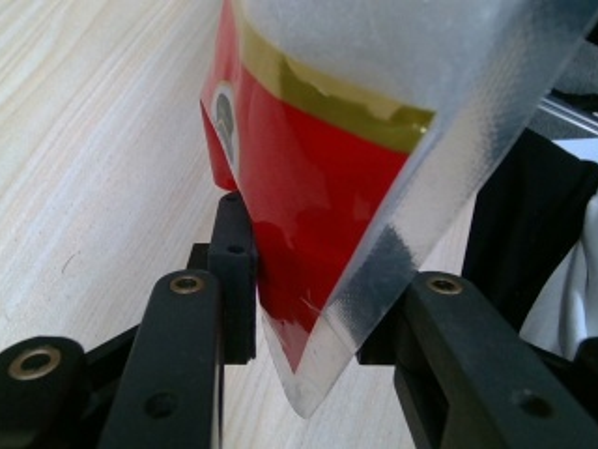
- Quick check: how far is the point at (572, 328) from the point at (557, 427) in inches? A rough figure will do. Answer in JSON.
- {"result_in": 10}
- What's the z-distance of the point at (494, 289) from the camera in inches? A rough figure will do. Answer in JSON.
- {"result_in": 12}
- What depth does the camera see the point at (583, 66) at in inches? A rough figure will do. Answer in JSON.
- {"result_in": 54}
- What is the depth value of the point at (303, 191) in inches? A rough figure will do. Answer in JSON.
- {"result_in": 3}
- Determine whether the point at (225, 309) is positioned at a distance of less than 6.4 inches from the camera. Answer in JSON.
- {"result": true}
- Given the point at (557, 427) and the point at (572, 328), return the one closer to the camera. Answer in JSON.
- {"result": "point at (557, 427)"}
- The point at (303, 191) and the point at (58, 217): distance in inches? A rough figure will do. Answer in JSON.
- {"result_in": 6}
